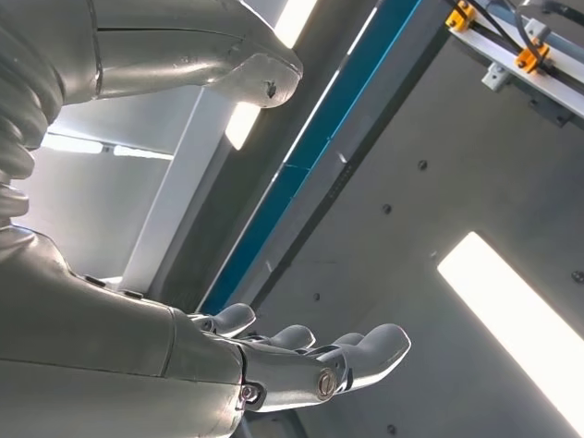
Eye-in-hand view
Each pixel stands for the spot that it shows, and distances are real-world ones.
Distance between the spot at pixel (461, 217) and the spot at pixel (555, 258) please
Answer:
1.6 feet
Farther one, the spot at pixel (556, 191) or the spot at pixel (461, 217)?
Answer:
the spot at pixel (461, 217)
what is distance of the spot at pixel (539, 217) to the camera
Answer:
6.2 feet
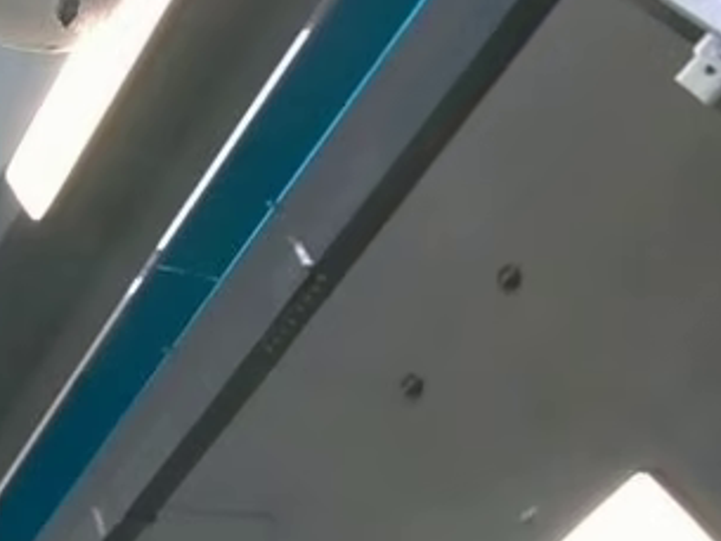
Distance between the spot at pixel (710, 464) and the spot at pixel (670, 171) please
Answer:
1.9 feet
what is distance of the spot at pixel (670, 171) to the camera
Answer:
7.4 feet
